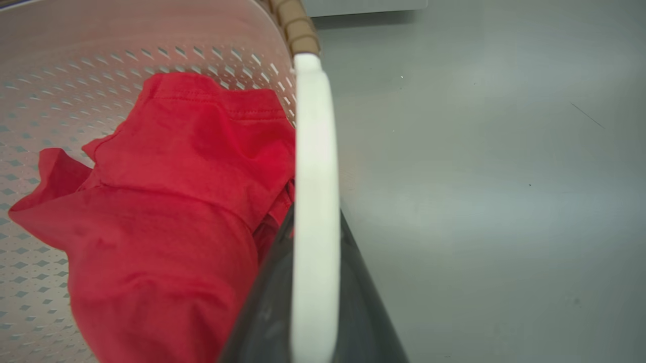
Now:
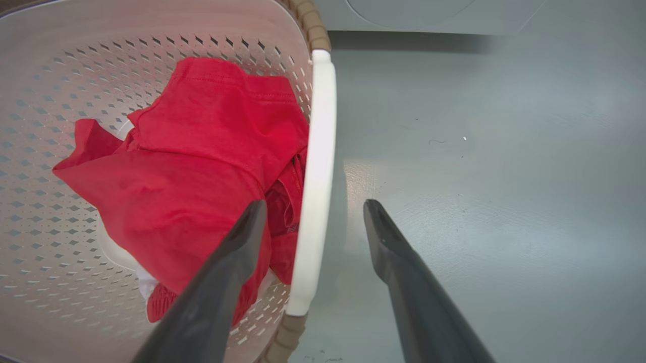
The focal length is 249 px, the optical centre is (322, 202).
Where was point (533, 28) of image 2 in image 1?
out of view
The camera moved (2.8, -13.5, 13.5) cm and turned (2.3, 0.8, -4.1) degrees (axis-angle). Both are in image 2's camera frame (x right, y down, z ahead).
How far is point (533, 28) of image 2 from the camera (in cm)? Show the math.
Same point in image 1: out of view, so can't triangulate
Depth by eye ≈ 25.5 cm
